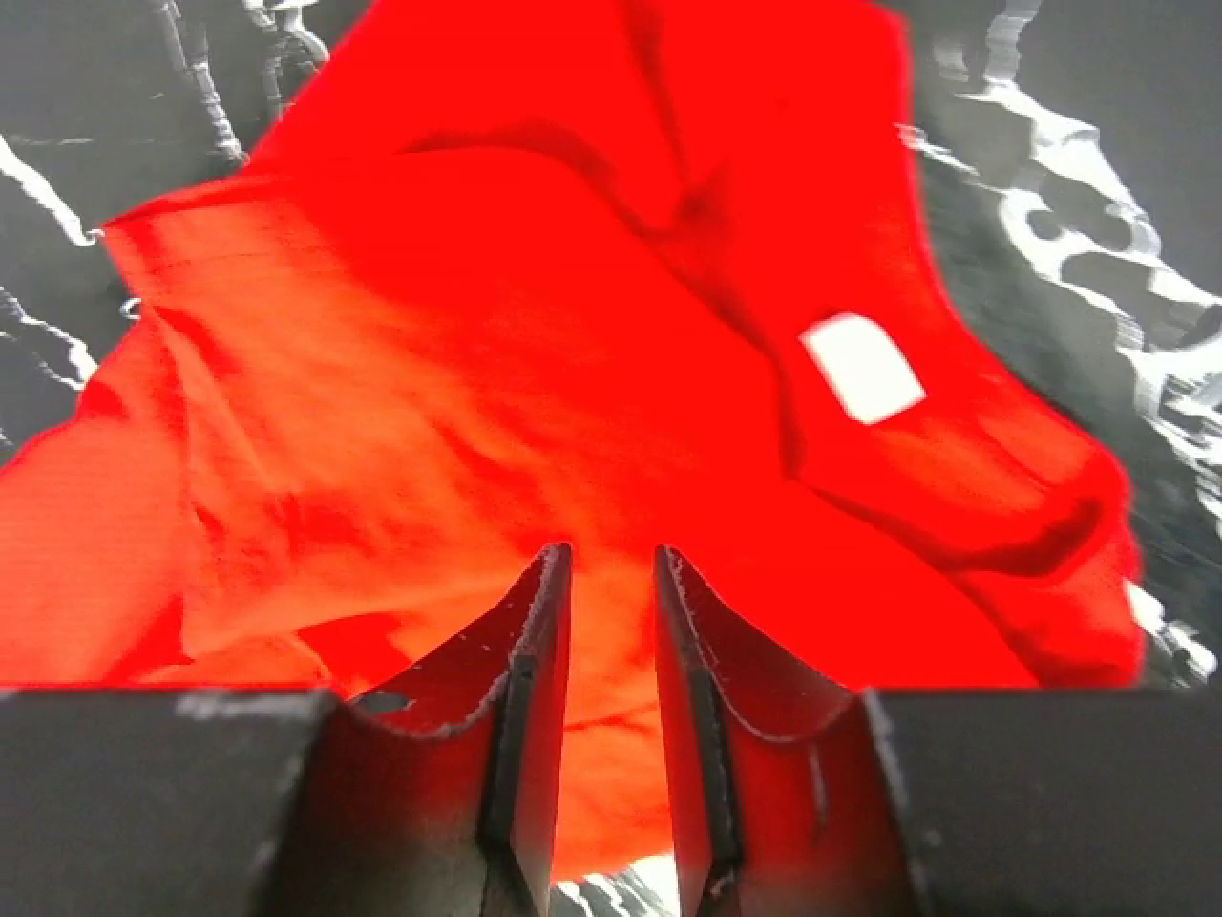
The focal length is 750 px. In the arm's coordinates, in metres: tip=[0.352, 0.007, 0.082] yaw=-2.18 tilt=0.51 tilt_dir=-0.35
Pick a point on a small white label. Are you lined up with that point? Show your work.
Small white label: at (867, 371)
Going straight down, the gripper lands at: (642, 458)
Error right in the image ≈ 0.057 m
Error up in the image ≈ 0.025 m
Image right, in the arm's axes = (cos(yaw), sin(yaw)) = (cos(-2.18), sin(-2.18)) = (-0.572, -0.820)
Image up, in the arm's axes = (-sin(yaw), cos(yaw)) = (0.820, -0.572)
Move = error right × image right + error up × image up = 0.057 × (-0.572, -0.820) + 0.025 × (0.820, -0.572) = (-0.012, -0.061) m
Target = tip + move = (0.352, 0.007) + (-0.012, -0.061) = (0.340, -0.054) m
Length of the move = √((-0.012)² + (-0.061)²) = 0.062 m
Lined up (within 0.02 m)? 0.062 ≥ 0.02, so no
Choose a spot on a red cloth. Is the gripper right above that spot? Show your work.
Red cloth: at (485, 316)
Going straight down, the gripper lands at: (642, 458)
Error right in the image ≈ -0.039 m
Error up in the image ≈ 0.039 m
Image right, in the arm's axes = (cos(yaw), sin(yaw)) = (cos(-2.18), sin(-2.18)) = (-0.572, -0.820)
Image up, in the arm's axes = (-sin(yaw), cos(yaw)) = (0.820, -0.572)
Move = error right × image right + error up × image up = -0.039 × (-0.572, -0.820) + 0.039 × (0.820, -0.572) = (0.054, 0.010) m
Target = tip + move = (0.352, 0.007) + (0.054, 0.010) = (0.406, 0.017) m
Length of the move = √(0.054² + 0.010²) = 0.055 m
Lined up (within 0.02 m)? 0.055 ≥ 0.02, so no
